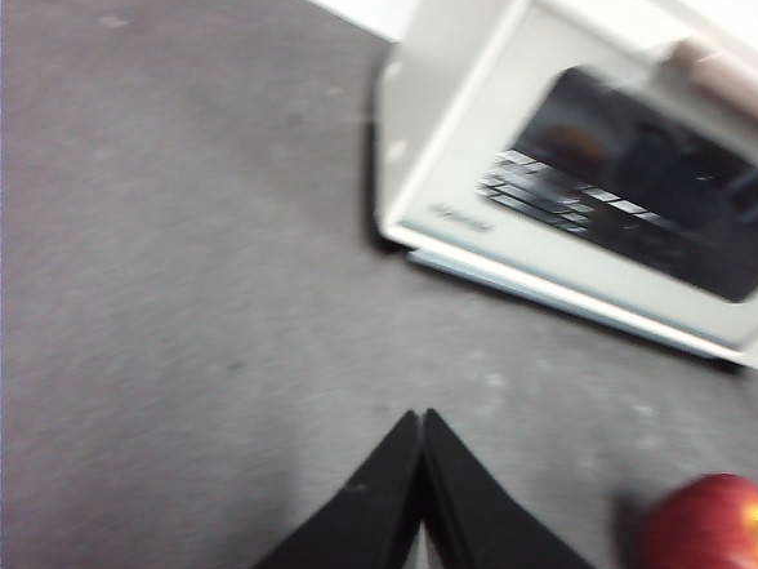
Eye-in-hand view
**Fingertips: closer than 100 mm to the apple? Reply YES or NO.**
NO.

